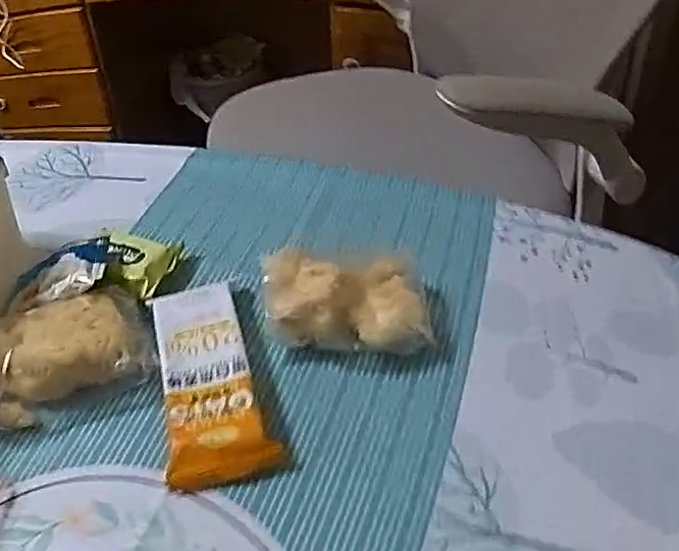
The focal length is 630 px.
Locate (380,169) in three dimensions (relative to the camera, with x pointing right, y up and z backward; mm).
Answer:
(58, 140, -818)

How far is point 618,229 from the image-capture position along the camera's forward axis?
888 mm

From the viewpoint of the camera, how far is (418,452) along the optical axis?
0.292m

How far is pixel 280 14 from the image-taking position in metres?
1.577

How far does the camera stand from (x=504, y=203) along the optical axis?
0.448 metres

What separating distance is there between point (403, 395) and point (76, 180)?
1.011 ft

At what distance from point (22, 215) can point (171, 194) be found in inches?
4.53

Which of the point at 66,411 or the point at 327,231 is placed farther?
the point at 327,231

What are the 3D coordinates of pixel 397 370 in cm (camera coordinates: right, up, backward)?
(3.1, -4.9, -32.9)

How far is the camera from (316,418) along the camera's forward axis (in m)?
0.303

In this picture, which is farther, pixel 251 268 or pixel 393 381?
pixel 251 268

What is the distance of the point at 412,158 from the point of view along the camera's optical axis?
84.2 cm

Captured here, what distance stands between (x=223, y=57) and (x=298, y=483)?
1.527m

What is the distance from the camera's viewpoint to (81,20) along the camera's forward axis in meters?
1.170

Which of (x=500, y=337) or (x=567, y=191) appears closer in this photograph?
(x=500, y=337)

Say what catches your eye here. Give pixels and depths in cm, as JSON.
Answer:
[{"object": "orange bar", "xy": [213, 401], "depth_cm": 28.3}, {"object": "counter", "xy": [631, 381], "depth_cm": 33.7}]

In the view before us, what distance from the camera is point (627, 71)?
681mm

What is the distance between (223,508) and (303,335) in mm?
97
